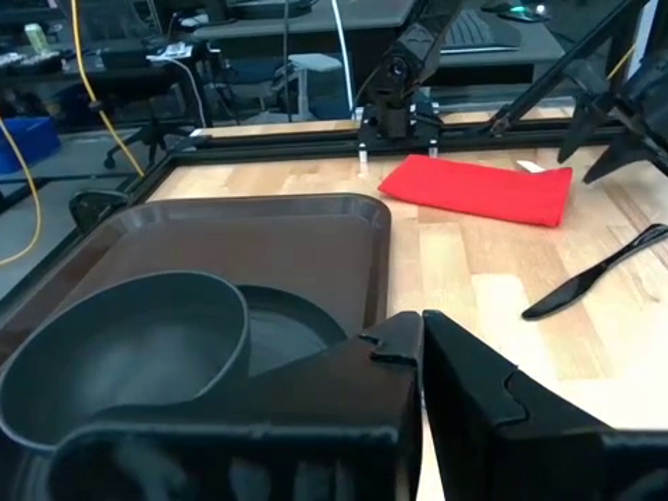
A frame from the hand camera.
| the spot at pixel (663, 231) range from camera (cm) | 46 |
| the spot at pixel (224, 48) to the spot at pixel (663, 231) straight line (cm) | 93 |
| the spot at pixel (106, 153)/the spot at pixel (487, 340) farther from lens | spot at pixel (106, 153) |
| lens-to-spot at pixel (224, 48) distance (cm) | 103 |
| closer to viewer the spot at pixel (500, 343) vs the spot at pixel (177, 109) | spot at pixel (500, 343) |
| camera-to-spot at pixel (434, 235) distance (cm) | 51 |
